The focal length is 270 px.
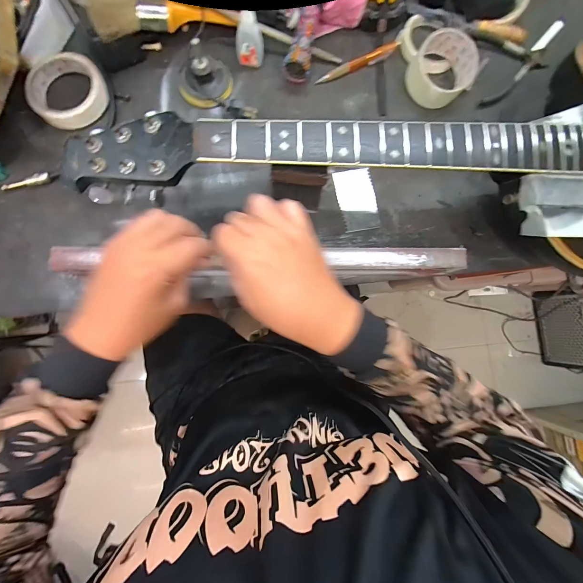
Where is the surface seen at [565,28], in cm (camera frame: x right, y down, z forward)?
(45.6, -43.7, 44.7)

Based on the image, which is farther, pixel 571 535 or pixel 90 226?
pixel 90 226

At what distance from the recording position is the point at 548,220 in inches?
11.45

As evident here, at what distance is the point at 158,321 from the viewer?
26.6 centimetres

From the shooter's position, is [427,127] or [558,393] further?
[558,393]

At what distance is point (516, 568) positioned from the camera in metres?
0.15

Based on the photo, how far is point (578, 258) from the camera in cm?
28.5

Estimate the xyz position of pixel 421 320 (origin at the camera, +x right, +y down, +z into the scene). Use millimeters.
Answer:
(536, 121, 1115)

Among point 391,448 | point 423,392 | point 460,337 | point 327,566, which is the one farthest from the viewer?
point 460,337

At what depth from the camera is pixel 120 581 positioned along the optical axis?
0.19m

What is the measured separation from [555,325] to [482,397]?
1.16 meters

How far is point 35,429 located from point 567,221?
1.843ft

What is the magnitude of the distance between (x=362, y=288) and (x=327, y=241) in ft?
2.67

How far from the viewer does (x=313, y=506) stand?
212 mm

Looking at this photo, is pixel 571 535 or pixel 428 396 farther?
pixel 428 396

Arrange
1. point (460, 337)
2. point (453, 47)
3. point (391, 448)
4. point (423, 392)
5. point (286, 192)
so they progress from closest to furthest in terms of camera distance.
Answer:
1. point (391, 448)
2. point (423, 392)
3. point (286, 192)
4. point (453, 47)
5. point (460, 337)

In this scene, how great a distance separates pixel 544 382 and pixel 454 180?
125.4 centimetres

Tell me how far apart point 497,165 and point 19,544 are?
23.00 inches

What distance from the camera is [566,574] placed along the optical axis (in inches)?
5.88

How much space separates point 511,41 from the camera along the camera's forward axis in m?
0.41

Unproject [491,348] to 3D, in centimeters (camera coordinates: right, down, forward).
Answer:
(85.0, 24.1, 114.4)

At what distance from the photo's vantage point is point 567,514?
0.611 feet

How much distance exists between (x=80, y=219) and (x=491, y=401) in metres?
0.54
